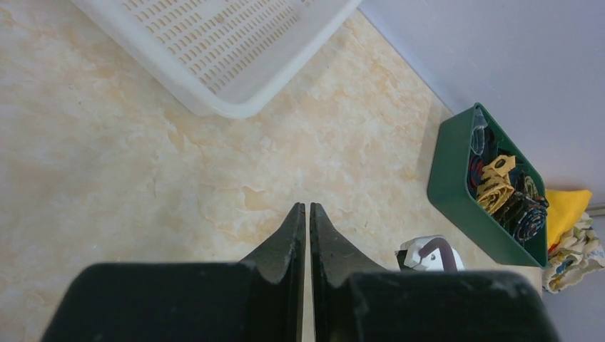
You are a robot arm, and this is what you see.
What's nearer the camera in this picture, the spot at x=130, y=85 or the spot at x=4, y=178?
The spot at x=4, y=178
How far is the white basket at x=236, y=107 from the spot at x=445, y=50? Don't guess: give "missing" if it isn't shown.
Approx. 554 millimetres
